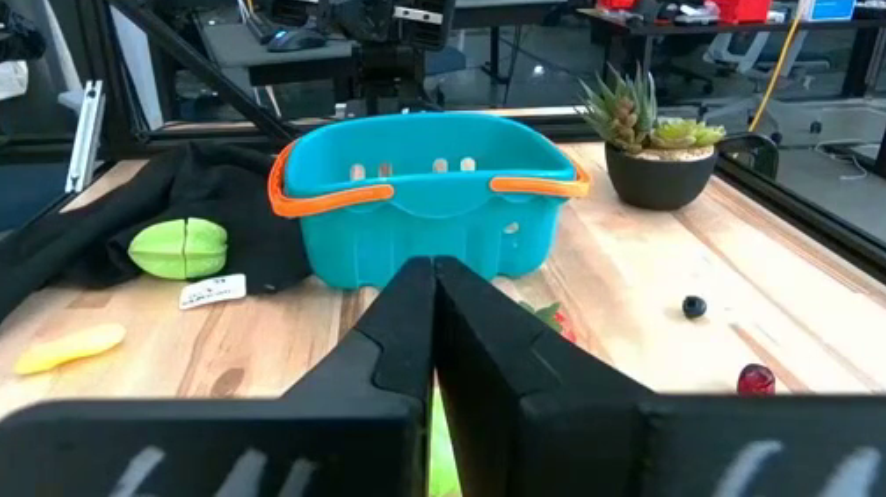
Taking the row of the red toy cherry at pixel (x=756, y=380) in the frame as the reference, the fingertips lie above it.
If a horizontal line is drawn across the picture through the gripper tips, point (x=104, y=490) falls below it.
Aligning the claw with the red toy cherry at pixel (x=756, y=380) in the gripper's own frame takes 19.7 cm to the right and 15.9 cm down.
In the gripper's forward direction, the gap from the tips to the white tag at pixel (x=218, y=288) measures 29.2 cm.
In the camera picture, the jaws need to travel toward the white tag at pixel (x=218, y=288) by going down.
